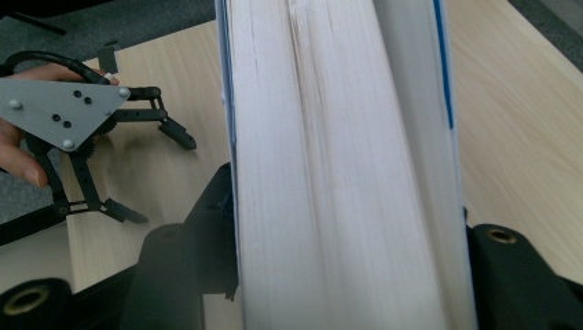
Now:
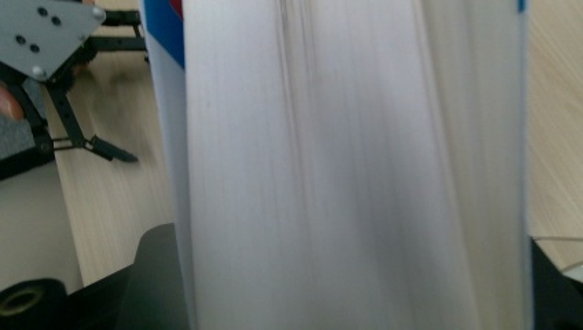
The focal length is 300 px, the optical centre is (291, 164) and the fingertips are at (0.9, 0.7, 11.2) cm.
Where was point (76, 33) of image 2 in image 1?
[103, 110]
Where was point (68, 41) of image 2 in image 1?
[96, 117]
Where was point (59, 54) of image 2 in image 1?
[87, 128]
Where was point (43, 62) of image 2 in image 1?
[73, 136]
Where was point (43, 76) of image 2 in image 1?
[71, 147]
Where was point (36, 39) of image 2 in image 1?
[69, 116]
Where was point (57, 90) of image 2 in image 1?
[79, 157]
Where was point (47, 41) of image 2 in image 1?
[78, 118]
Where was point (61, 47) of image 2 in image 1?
[89, 122]
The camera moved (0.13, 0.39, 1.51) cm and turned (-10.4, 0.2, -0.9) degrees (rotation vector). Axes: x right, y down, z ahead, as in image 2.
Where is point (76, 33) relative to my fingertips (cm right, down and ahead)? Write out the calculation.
Same point in image 1: (103, 110)
Lens distortion: small
With the camera's turn undone = (103, 110) rotated by (10.4, -0.2, 0.9) degrees = (93, 48)
Disparity in x = 93 - 76 = 17 px
Pixels from centre = 93 - 291 = -198 px
Depth = (focal length × move right - pixels from centre × move ahead) / disparity = (300 × 0.13 - (-198) × 1.51) / 17 = (39 - (-298.98)) / 17 = 337.98 / 17 = 19.9 cm
Right of the camera ≈ -14.4 cm
Down from the camera ≈ -8.8 cm
Offset = (right, down, depth) - fingertips = (-14.4, -8.8, 19.9) - (0.9, 0.7, 11.2) = (-15.3, -9.5, 8.7) cm
Would closing now pinch that exact spot? no
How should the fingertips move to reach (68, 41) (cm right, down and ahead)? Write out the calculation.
Same point in image 1: (96, 117)
Lens distortion: small
With the camera's turn undone = (96, 117) rotated by (10.4, -0.2, 0.9) degrees = (86, 55)
Disparity in x = 86 - 68 = 18 px
Pixels from centre = 86 - 291 = -205 px
Depth = (focal length × move right - pixels from centre × move ahead) / disparity = (300 × 0.13 - (-205) × 1.51) / 18 = (39 - (-309.55)) / 18 = 348.55 / 18 = 19.4 cm
Right of the camera ≈ -14.6 cm
Down from the camera ≈ -8.0 cm
Offset = (right, down, depth) - fingertips = (-14.6, -8.0, 19.4) - (0.9, 0.7, 11.2) = (-15.5, -8.7, 8.2) cm
Would closing now pinch that exact spot? no
